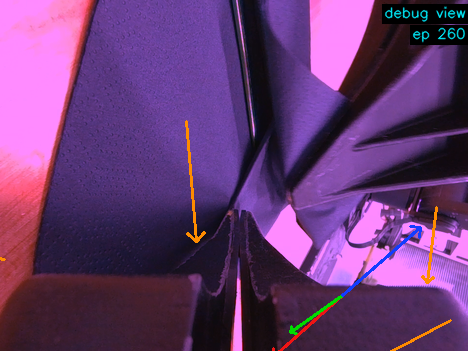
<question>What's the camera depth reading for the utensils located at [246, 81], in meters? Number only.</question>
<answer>0.124</answer>
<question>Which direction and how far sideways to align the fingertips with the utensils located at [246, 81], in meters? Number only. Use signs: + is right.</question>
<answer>0.003</answer>
